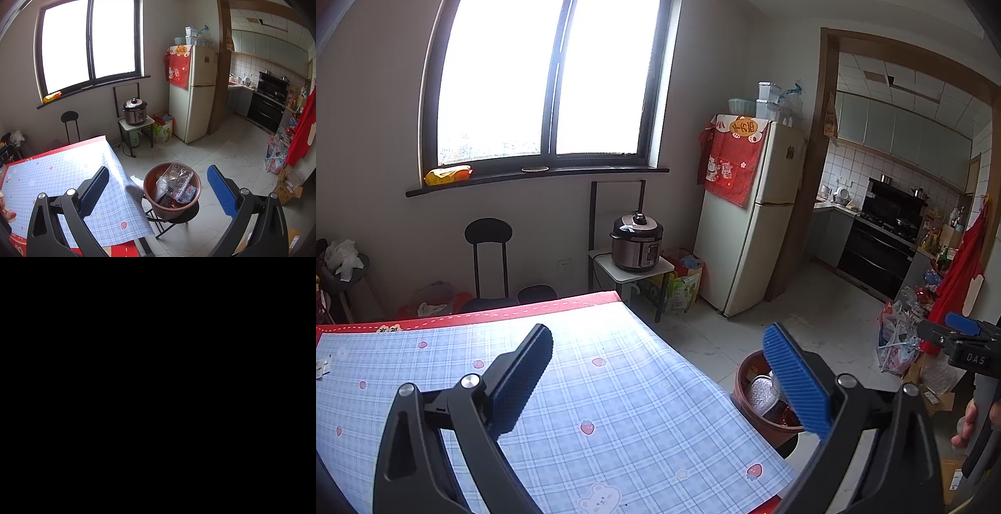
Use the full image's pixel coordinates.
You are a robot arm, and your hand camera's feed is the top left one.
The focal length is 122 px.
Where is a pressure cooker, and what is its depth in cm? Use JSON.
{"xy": [134, 113], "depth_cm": 134.1}
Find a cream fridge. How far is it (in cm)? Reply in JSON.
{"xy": [195, 92], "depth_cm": 137.1}
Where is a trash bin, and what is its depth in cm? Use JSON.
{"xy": [195, 193], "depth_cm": 48.5}
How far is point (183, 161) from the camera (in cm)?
152.9
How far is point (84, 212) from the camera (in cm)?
6.0
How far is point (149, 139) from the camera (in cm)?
177.4
